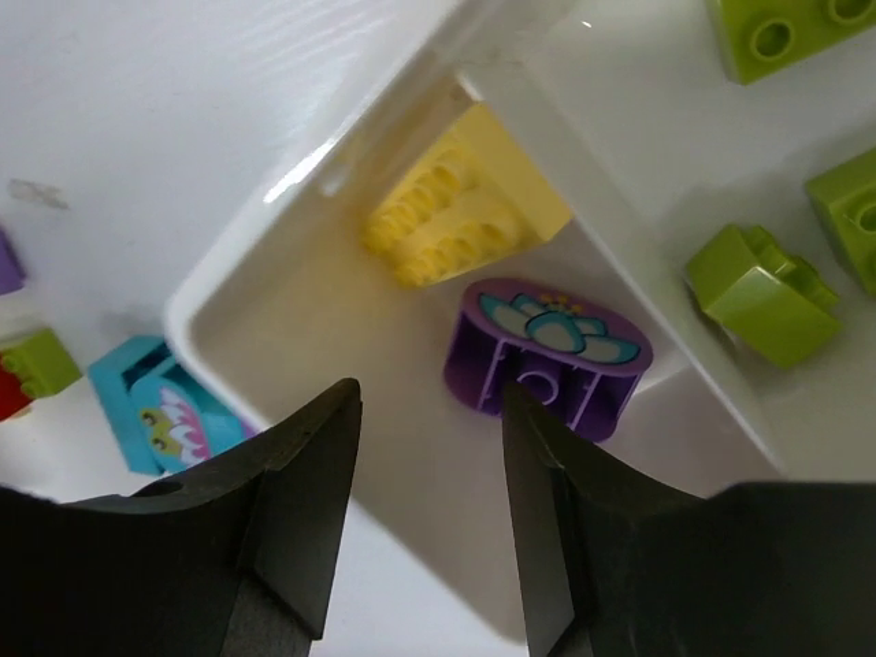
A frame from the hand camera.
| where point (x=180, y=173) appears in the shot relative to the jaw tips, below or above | above |
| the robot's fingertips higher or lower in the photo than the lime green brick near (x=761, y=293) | lower |
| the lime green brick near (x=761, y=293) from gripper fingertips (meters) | 0.09 |
